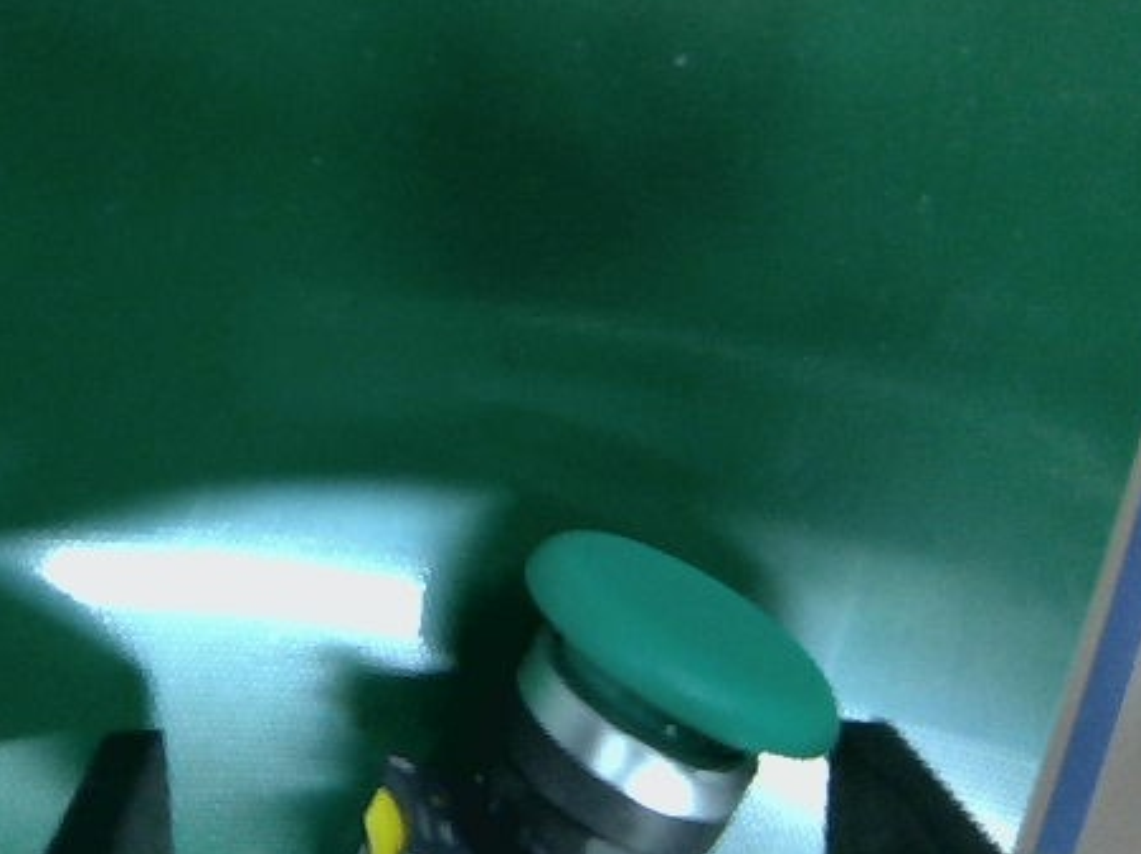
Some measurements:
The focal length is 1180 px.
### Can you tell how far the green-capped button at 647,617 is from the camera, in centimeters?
Its depth is about 13.2 cm.

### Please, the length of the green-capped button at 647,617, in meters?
I'd guess 0.038 m.

